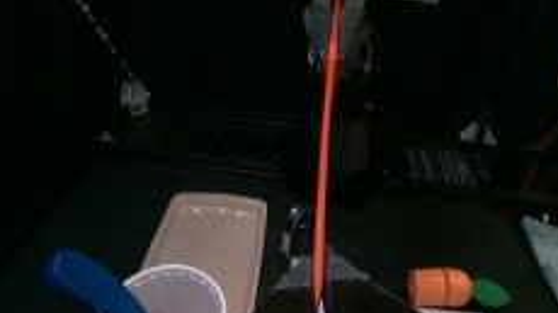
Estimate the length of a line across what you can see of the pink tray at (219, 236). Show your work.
Real span ≈ 15.4 cm
Opposite edges: (150, 253), (258, 268)
Span in pixels = √((258 - 150)² + (268 - 253)²) = 109 px
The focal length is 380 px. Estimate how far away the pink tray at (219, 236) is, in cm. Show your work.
Depth = focal length × real span / span in pixels = 380 × 15.4 / 109 = 53.7 cm
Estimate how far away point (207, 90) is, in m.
0.891
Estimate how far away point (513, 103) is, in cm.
83.5
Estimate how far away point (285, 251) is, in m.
0.531
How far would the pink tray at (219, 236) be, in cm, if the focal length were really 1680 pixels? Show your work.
Depth = focal length × real span / span in pixels = 1680 × 15.4 / 109 = 237.4 cm
